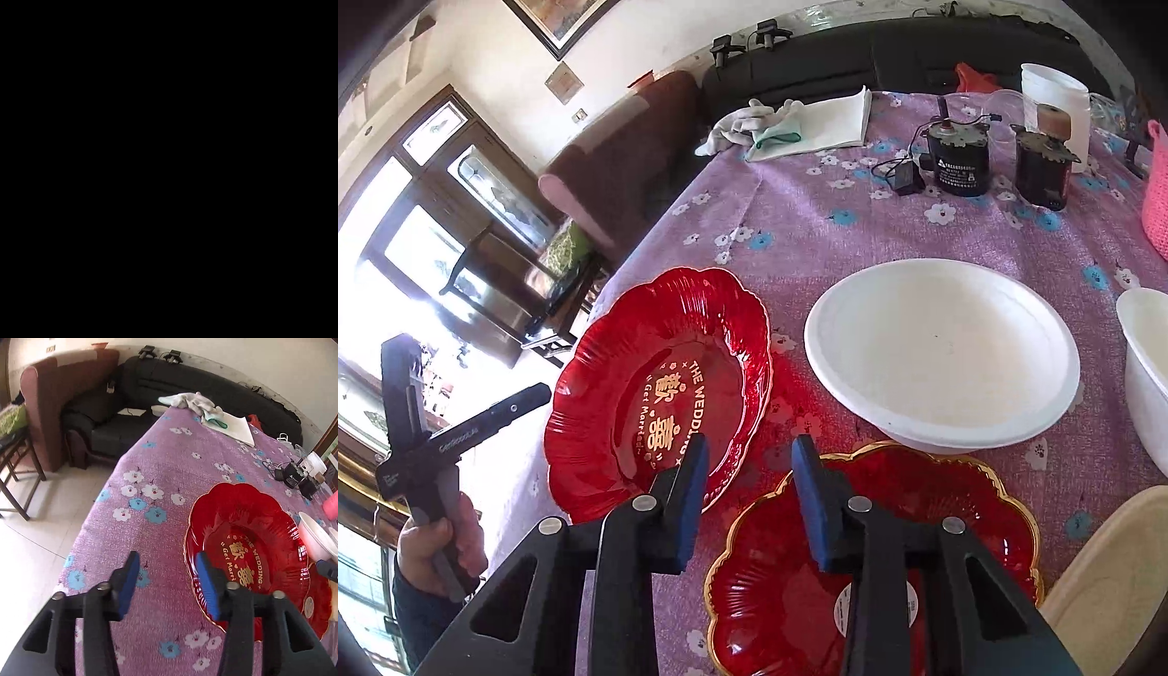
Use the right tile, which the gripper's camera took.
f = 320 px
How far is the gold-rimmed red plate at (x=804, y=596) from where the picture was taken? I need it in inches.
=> 5in
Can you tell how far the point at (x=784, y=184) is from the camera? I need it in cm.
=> 32cm
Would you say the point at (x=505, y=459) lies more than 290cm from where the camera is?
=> no
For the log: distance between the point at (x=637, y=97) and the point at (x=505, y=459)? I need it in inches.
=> 95in
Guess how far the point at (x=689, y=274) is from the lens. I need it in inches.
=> 9in
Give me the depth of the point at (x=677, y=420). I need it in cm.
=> 23cm
